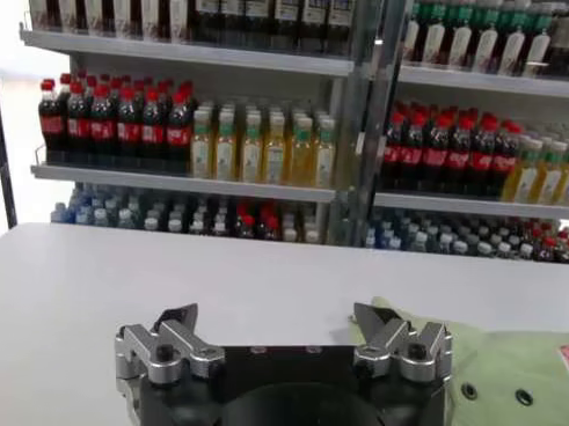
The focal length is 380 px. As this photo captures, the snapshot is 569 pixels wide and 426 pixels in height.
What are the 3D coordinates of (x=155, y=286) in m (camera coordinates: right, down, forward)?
(-0.161, 0.092, 0.465)

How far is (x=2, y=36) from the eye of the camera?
1.47 meters

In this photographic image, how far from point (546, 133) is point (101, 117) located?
1.41m

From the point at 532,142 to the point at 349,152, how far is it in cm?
57.1

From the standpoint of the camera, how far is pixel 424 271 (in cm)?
60.0

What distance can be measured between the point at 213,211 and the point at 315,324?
2.997ft

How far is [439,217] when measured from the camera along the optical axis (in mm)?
1448

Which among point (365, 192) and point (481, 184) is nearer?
point (365, 192)

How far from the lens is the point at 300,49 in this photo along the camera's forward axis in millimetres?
1062

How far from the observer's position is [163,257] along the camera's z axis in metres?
0.53

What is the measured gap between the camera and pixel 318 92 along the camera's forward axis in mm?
1389

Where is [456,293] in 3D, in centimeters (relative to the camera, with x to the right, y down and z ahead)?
(24.0, 11.3, 54.9)

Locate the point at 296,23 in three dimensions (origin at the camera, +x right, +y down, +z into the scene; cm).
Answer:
(3.0, -51.4, 103.8)

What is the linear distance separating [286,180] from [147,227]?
453 mm

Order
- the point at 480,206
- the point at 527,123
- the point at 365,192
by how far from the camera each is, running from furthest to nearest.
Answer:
the point at 527,123 > the point at 480,206 > the point at 365,192

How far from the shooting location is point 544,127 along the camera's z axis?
4.621ft

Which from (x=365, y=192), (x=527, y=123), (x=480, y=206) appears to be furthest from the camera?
(x=527, y=123)

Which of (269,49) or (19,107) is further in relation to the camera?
(19,107)

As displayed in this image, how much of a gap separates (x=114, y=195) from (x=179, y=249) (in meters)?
0.83

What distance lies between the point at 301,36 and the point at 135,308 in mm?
892

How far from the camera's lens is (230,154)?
1.10 metres

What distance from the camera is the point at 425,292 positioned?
1.776ft
